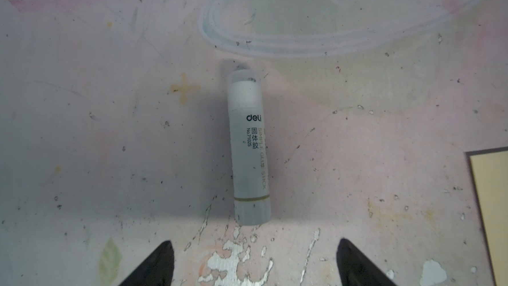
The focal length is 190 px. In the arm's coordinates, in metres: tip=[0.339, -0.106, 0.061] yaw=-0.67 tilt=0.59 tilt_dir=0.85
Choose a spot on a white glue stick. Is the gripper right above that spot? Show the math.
White glue stick: at (250, 172)
Where the gripper would land: (250, 228)
Offset right in the picture ≈ 0.001 m
Offset up in the picture ≈ 0.033 m
Picture right, in the arm's axes = (cos(yaw), sin(yaw)) = (cos(-0.67), sin(-0.67)) = (0.784, -0.621)
Picture up, in the arm's axes = (-sin(yaw), cos(yaw)) = (0.621, 0.784)
Move = offset right × picture right + offset up × picture up = 0.001 × (0.784, -0.621) + 0.033 × (0.621, 0.784) = (0.021, 0.025) m
Goal = tip + move = (0.339, -0.106) + (0.021, 0.025) = (0.360, -0.081) m
Length of the move = √(0.021² + 0.025²) = 0.033 m
Lined up (within 0.02 m)? 0.033 ≥ 0.02, so no
